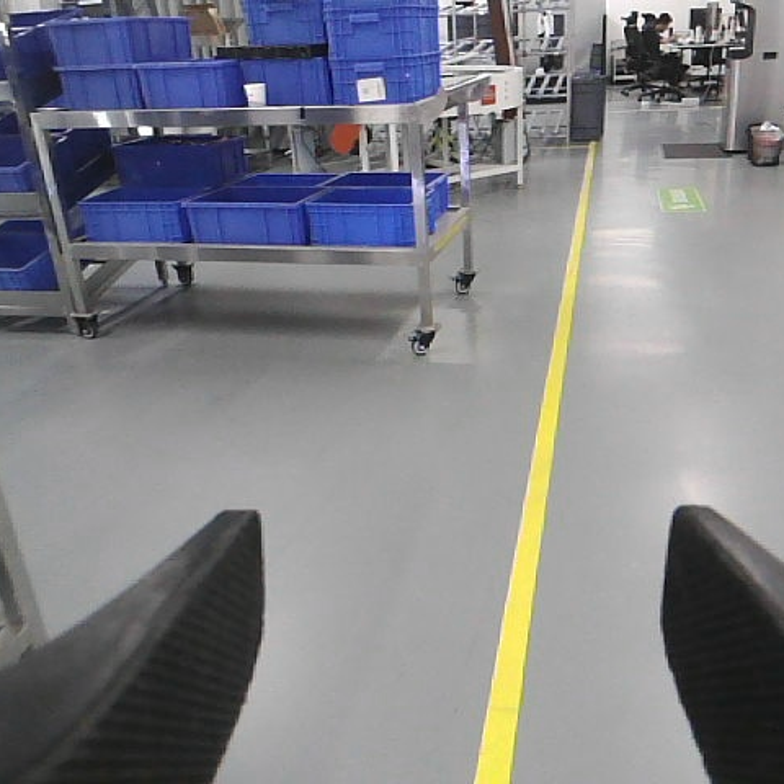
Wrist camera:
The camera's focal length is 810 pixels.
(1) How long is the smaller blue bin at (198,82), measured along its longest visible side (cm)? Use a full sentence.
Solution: Along its longest axis, the smaller blue bin at (198,82) measures 37 cm.
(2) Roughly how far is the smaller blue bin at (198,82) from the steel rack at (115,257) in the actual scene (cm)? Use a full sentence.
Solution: A string stretched from the smaller blue bin at (198,82) to the steel rack at (115,257) would measure 76 cm.
